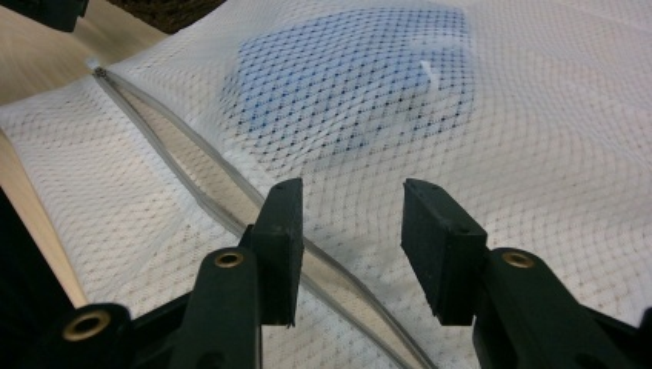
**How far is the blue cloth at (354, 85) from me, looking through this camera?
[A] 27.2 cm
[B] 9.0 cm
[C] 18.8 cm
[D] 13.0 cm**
C

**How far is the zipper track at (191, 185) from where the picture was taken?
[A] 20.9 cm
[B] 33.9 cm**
A

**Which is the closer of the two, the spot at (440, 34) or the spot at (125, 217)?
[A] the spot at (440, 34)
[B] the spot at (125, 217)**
B

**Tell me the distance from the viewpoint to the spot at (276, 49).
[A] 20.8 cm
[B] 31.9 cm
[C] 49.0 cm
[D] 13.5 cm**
A

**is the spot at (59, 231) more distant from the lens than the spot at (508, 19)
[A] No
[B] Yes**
A

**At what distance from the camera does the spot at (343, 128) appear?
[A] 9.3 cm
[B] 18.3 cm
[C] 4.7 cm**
B

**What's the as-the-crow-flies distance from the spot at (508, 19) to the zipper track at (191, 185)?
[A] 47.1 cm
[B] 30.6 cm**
B

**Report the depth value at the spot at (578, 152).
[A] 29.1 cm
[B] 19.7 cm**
B

